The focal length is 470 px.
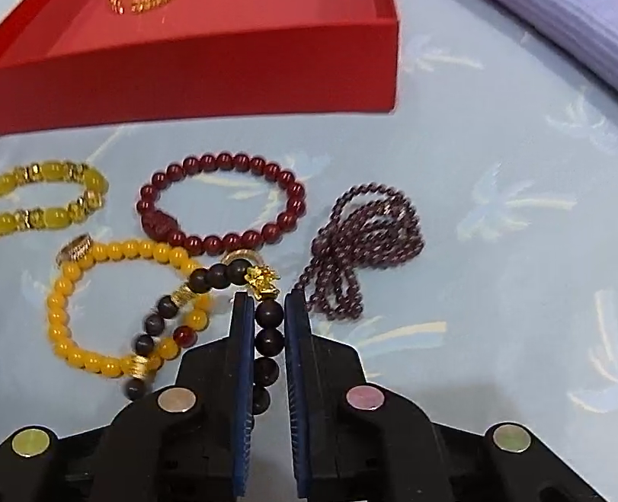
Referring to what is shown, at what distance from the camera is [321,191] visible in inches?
7.67

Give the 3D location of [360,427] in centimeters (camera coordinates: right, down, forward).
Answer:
(0.9, 3.1, 7.8)

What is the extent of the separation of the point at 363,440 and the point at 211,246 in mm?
117

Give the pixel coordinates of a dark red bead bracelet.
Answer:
(222, 209)

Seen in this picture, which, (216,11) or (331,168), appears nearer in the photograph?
(331,168)

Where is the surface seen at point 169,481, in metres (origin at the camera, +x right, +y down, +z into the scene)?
(-0.021, 0.038, 0.067)

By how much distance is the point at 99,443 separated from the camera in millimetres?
67

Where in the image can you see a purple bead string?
[363, 251]

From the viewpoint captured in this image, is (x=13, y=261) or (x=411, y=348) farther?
(x=13, y=261)

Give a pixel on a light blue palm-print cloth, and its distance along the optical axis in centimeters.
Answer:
(572, 289), 15.8 centimeters

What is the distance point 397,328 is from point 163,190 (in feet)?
0.382

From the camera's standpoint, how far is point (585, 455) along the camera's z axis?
0.125 meters

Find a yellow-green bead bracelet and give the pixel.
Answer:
(31, 202)

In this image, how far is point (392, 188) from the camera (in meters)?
0.177

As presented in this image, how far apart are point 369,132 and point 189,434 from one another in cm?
16.8

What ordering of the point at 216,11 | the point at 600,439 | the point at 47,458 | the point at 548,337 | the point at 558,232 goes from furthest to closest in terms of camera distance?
1. the point at 216,11
2. the point at 558,232
3. the point at 548,337
4. the point at 600,439
5. the point at 47,458

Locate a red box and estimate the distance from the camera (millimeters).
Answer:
[191,91], 210 millimeters

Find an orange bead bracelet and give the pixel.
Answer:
[115, 312]

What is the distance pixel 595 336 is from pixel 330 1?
256 mm

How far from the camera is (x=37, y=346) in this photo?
163mm

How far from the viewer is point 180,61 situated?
19.3 centimetres

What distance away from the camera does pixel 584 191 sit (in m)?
0.182

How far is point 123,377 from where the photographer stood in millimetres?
155
